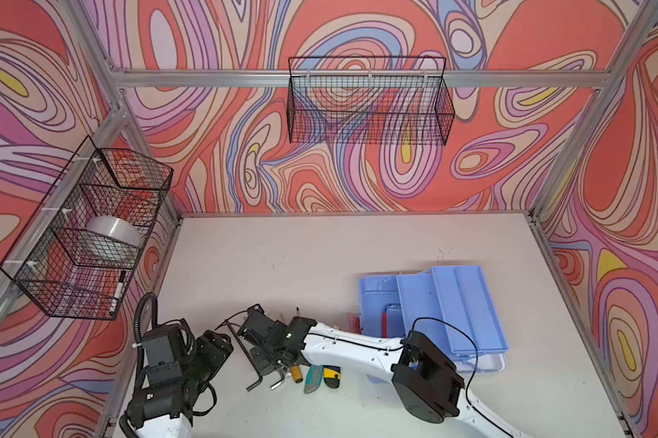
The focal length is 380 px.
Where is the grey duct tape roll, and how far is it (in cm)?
(119, 228), 75.3 cm
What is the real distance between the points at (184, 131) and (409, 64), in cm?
62.6
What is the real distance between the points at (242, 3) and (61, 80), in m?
0.409
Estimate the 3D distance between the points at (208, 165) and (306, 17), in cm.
50.1
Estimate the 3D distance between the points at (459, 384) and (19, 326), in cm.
76.3
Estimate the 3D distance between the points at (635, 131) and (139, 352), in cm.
111.2
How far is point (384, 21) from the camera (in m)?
0.865
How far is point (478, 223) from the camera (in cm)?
128.1
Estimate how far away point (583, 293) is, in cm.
104.7
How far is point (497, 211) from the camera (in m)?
1.291
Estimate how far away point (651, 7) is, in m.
0.800
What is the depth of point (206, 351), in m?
0.713
